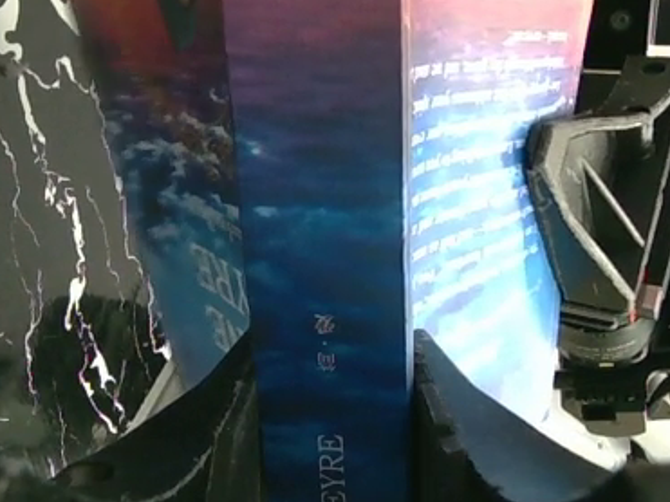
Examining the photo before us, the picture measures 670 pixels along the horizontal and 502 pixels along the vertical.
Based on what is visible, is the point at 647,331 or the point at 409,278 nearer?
the point at 409,278

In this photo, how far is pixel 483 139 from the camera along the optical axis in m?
0.149

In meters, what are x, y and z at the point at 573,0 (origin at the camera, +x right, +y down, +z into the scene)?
(0.062, -0.065, 0.180)

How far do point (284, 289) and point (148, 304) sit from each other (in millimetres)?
253

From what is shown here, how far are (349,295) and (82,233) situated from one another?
206 millimetres

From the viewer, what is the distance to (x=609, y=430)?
1.204 ft

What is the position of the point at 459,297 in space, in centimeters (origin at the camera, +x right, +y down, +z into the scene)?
(2.7, 1.0, 15.3)

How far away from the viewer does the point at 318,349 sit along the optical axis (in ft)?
0.345

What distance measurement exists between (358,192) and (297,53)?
20mm

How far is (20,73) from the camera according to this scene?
24.0cm

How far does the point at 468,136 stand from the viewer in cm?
14.2

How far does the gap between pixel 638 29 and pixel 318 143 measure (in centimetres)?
23.2

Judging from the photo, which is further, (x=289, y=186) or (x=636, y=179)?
(x=636, y=179)

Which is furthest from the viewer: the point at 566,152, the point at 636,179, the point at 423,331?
the point at 636,179

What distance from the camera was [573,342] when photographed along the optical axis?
321 millimetres

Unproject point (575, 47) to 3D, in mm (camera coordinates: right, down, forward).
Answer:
(66, -56, 191)

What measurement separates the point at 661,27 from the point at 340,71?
23.8 centimetres

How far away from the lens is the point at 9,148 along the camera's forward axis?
0.770 feet

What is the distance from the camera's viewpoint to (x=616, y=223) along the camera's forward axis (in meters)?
0.222

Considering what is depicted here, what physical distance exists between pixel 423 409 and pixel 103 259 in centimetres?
22.6

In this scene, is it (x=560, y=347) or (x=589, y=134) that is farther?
(x=560, y=347)

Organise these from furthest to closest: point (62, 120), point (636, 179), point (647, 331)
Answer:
point (647, 331) > point (62, 120) > point (636, 179)

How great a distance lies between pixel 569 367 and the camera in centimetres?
36.2
